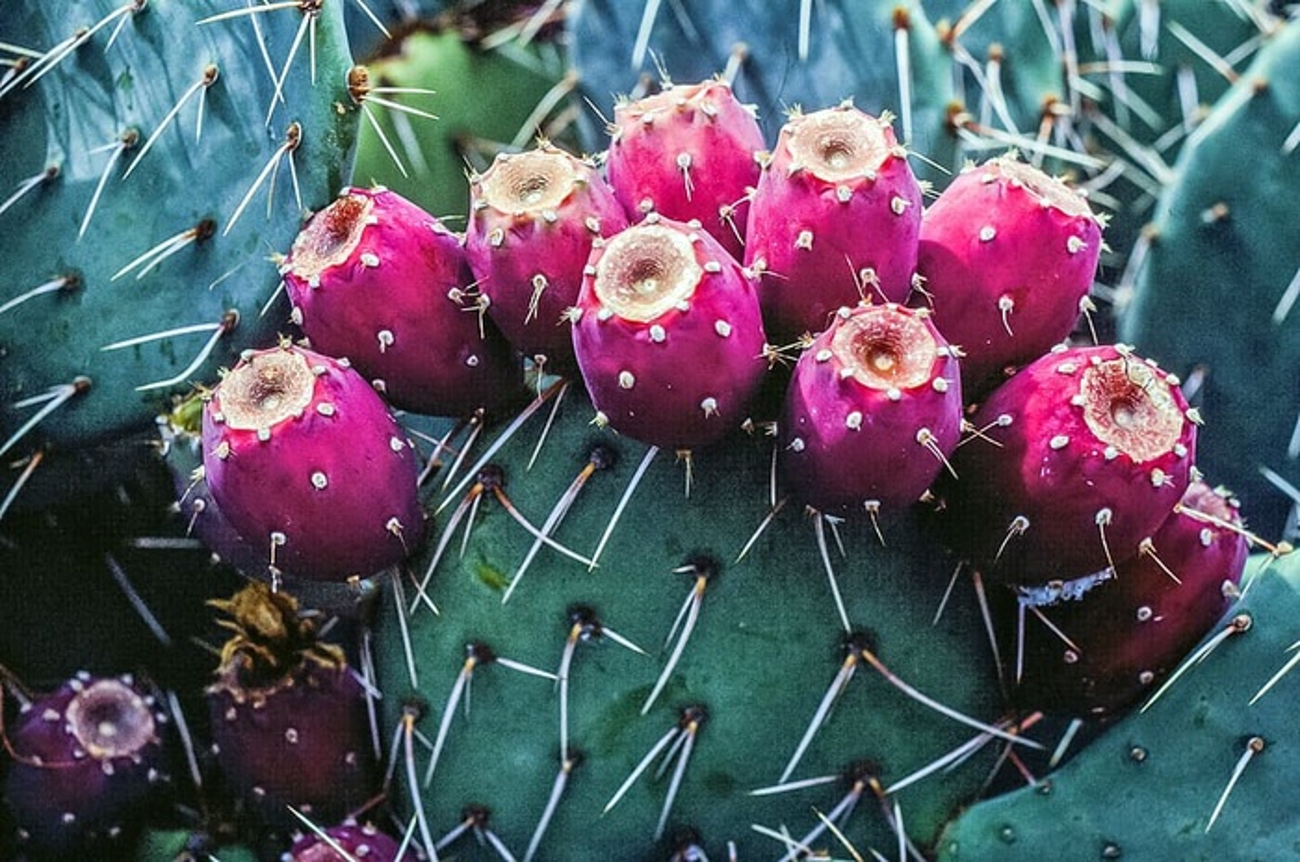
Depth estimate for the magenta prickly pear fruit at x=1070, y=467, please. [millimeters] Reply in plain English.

Roughly 523 mm.

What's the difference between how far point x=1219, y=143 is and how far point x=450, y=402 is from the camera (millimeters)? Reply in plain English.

Roughly 102 mm.

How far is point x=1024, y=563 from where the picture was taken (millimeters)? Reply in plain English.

The depth is 546 mm.

